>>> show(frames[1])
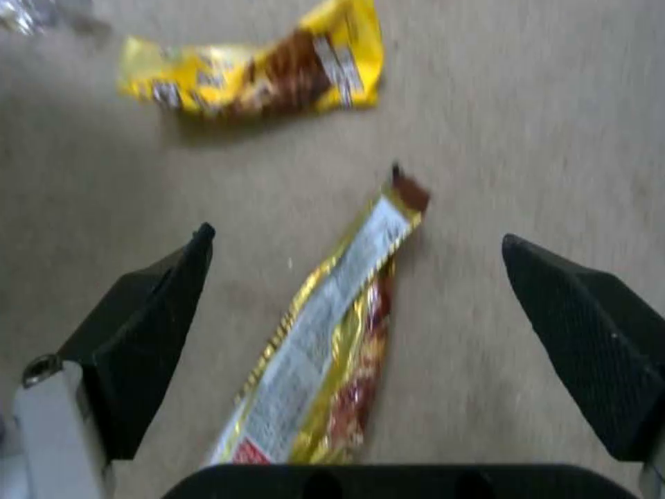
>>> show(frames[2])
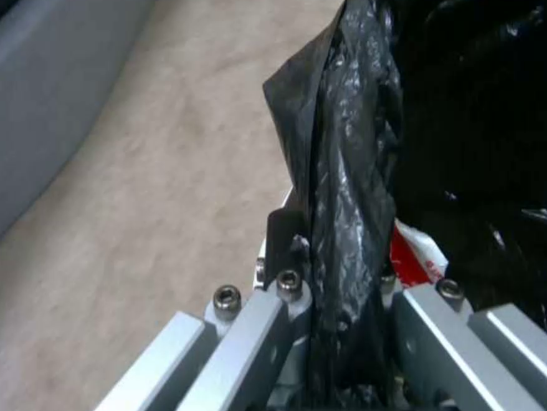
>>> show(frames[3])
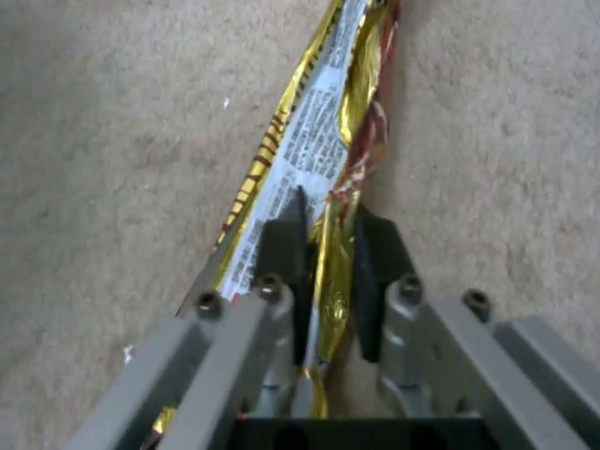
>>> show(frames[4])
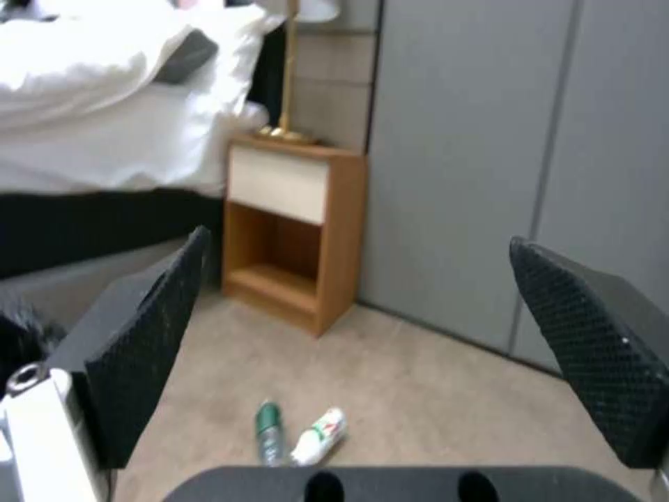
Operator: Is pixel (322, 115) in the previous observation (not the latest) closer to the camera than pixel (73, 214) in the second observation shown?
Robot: yes
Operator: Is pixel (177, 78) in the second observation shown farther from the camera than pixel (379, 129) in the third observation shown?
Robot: yes
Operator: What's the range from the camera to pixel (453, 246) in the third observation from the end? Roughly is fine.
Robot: 260 mm
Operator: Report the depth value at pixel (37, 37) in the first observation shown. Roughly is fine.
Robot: 251 mm
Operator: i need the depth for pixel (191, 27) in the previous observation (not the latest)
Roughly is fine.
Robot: 163 mm
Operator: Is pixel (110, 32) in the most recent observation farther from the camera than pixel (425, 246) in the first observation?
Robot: yes
